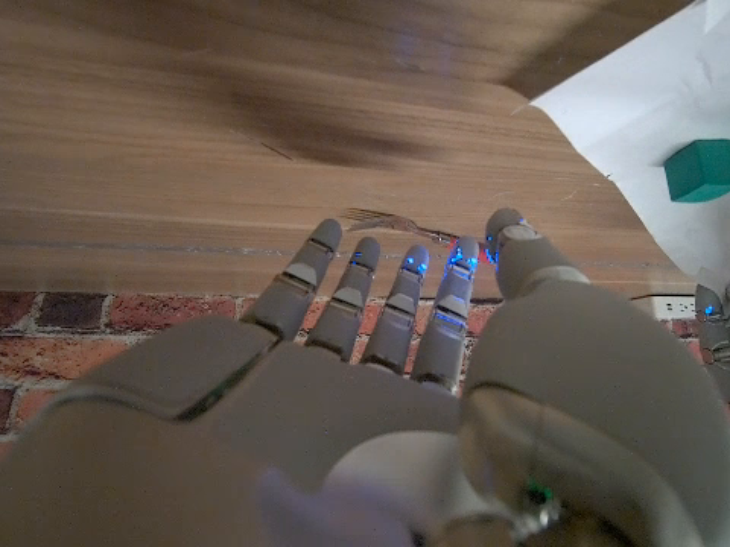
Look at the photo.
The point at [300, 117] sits 7.2 inches from the camera.
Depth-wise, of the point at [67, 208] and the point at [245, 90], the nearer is the point at [245, 90].
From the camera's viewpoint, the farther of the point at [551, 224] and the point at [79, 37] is the point at [551, 224].
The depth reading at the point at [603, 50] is 5.2 inches.
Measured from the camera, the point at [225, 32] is 5.4 inches away.
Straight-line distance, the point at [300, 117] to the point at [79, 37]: 3.3 inches.
